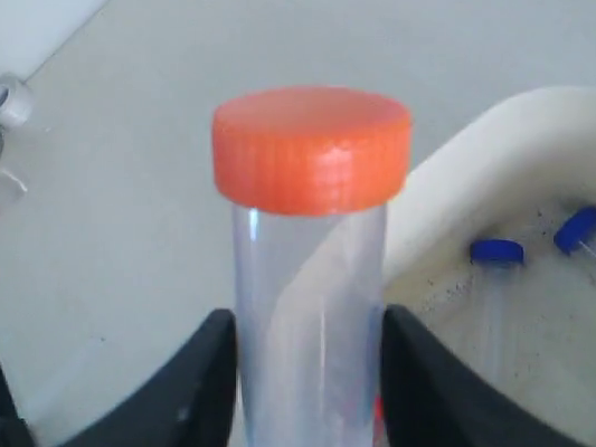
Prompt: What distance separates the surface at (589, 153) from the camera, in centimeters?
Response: The surface at (589, 153) sits about 31.4 centimeters away.

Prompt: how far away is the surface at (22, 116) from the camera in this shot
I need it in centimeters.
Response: Estimated at 60.1 centimeters.

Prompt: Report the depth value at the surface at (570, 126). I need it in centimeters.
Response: About 29.8 centimeters from the camera.

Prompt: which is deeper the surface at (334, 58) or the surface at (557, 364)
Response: The surface at (334, 58) is the more distant one.

